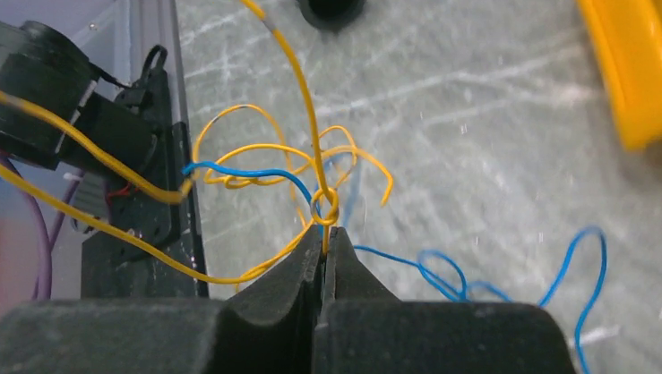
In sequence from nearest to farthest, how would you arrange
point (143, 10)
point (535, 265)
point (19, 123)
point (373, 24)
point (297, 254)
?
1. point (297, 254)
2. point (535, 265)
3. point (19, 123)
4. point (373, 24)
5. point (143, 10)

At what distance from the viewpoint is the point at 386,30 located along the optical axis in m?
0.287

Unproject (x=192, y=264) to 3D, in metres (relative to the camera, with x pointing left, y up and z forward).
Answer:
(0.104, -0.058, 0.293)

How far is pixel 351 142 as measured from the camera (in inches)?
10.47

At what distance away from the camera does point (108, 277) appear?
12.92 inches

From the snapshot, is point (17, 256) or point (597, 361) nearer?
point (597, 361)

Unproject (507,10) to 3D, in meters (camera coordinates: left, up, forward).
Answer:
(-0.114, 0.114, 0.245)

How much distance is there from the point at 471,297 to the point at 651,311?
7.4cm

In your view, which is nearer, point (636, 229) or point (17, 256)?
point (636, 229)

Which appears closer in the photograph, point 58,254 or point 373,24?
point 373,24

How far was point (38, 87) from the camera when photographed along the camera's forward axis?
0.254 meters

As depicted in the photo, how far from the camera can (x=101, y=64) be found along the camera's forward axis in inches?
19.06

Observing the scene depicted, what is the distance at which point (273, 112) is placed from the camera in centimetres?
31.3

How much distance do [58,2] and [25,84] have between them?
358 mm

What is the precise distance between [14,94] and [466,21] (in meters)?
0.293

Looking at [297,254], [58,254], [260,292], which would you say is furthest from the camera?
[58,254]

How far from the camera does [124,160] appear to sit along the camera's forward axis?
328 mm

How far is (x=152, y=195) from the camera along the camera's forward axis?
33.2cm

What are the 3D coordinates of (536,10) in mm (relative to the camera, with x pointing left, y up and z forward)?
(-127, 110, 235)

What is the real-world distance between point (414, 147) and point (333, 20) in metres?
0.132

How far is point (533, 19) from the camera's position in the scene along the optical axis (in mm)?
234

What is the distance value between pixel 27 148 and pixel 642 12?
354 millimetres

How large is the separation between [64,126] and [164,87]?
0.441 ft
